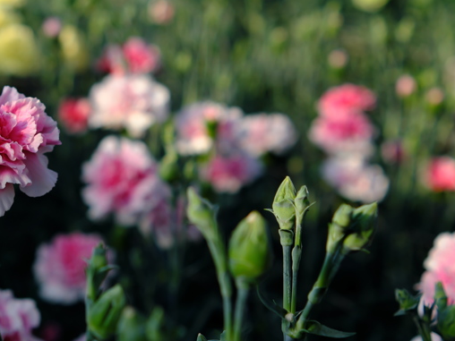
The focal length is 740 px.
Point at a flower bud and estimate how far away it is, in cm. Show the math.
Location: (249, 248)
Edge pixels: (246, 279), (253, 211)
Size in pixels = √((253 − 246)² + (279 − 211)²) = 68 px
Real size ≈ 2.5 cm
Depth = focal length × real size / size in pixels = 740 × 2.5 / 68 = 27.2 cm
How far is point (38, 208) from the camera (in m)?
0.834
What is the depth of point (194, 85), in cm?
93.4
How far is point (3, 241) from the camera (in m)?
0.778
